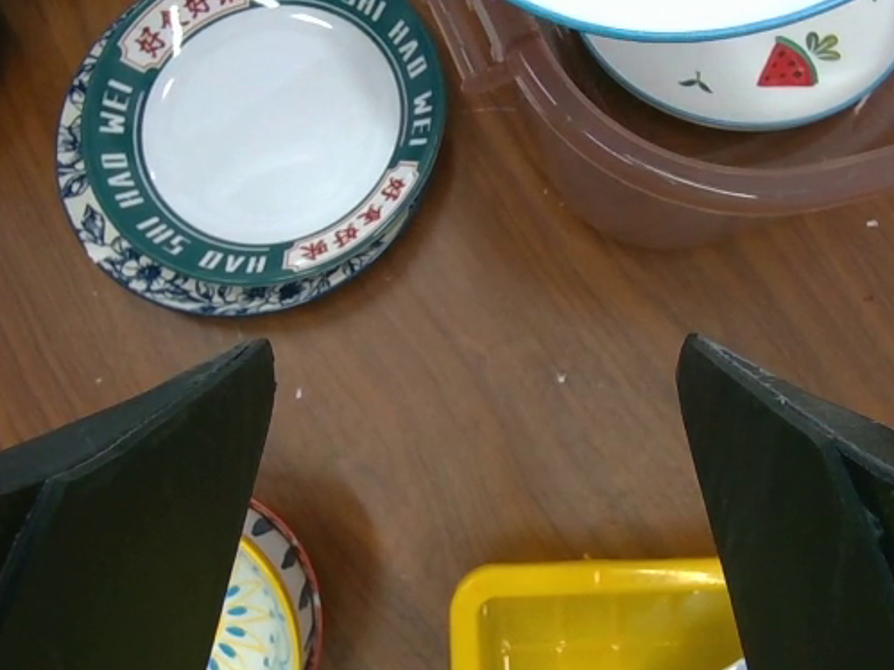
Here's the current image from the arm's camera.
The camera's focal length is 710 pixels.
**Question:** OK, so which way does the patterned bowl at pixel <257, 647> need to be slid to line up with the gripper, left or right in this view?
**Answer:** right

**Question:** Assuming the camera doesn't move, which way should the plate at pixel <264, 101> be pushed sideways so it sits in the horizontal centre of the image?
**Answer:** right

**Question:** On screen, relative to the patterned bowl at pixel <257, 647>, is the plate at pixel <264, 101> up or down?
**Answer:** up

